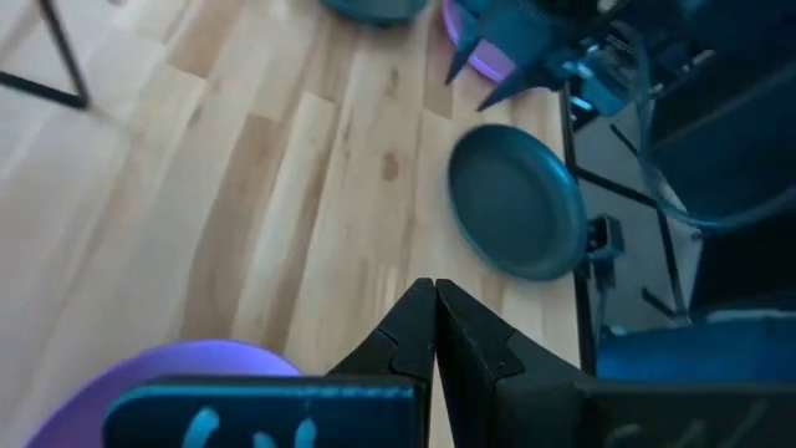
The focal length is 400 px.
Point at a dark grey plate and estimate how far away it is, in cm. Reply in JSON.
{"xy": [515, 193], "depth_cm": 49.4}
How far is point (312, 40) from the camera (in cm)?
45.8
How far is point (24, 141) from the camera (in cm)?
30.3
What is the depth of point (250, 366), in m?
0.295
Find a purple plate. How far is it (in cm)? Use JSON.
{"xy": [203, 359], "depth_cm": 28.4}
